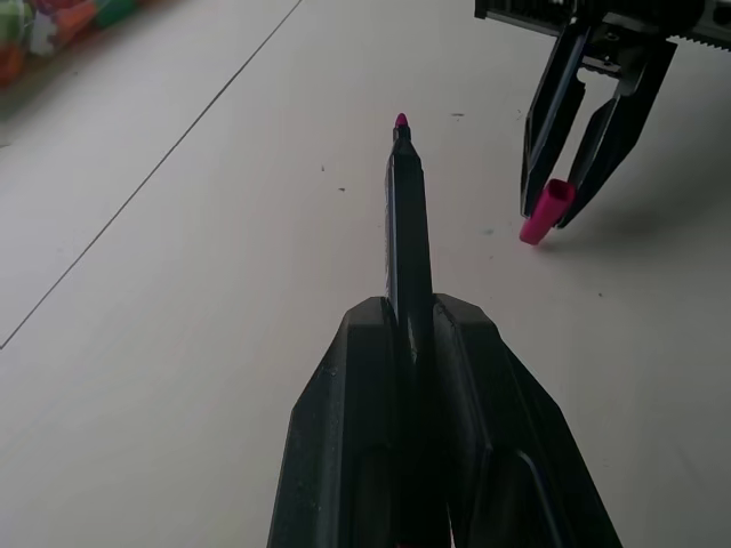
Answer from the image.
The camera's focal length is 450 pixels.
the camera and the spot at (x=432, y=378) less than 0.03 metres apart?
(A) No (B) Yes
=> A
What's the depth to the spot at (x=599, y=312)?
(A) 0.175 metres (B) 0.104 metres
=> A
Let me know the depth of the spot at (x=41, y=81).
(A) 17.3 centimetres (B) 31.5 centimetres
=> B
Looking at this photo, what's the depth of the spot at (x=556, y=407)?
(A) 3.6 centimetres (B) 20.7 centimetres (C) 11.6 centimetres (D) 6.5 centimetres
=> D
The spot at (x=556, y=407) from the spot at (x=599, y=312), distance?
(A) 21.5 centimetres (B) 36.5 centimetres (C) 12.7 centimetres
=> C
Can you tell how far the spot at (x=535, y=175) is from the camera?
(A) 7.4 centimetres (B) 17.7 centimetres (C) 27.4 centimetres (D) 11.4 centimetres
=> B
